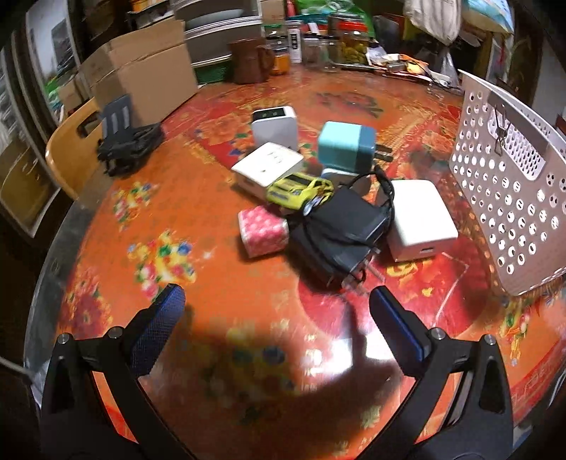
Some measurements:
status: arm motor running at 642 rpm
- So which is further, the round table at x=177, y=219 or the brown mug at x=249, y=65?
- The brown mug.
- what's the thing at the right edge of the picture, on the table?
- it's a white basket with lots of small holes in it.
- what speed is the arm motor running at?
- 642 rpm
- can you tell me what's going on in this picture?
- a black two-fingered gripper is reaching toward a cluster of small blocks and adapters on a shiny floral-patterned table, with a basket, a box and jars around them.
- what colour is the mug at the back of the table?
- the mug is brown.
